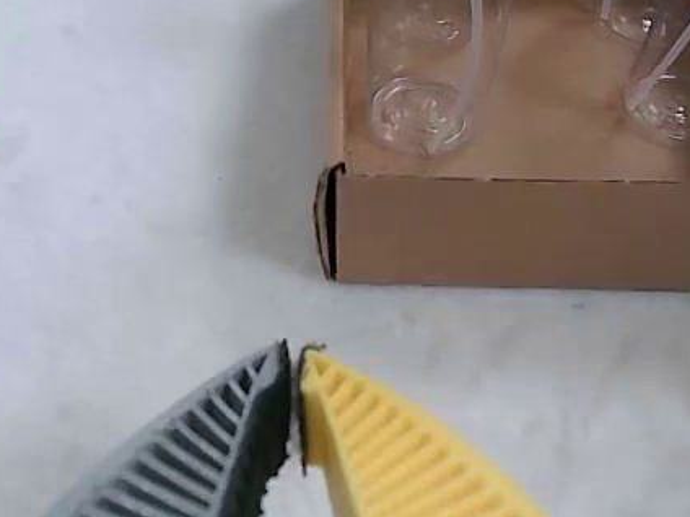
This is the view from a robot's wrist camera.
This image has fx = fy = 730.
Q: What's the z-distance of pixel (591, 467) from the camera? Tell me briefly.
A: Somewhere near 0.209 meters.
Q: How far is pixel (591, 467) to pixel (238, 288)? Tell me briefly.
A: roughly 0.119 meters
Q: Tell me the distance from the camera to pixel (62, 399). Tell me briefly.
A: Close to 0.220 meters.
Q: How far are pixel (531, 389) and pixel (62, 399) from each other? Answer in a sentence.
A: The distance is about 0.139 meters.
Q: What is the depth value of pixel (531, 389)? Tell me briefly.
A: 0.223 meters.
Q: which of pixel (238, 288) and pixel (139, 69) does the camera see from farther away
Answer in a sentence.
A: That's pixel (139, 69).
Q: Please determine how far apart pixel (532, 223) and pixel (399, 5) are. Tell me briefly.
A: roughly 0.101 meters
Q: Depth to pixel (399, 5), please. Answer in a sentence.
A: I'd estimate 0.264 meters.
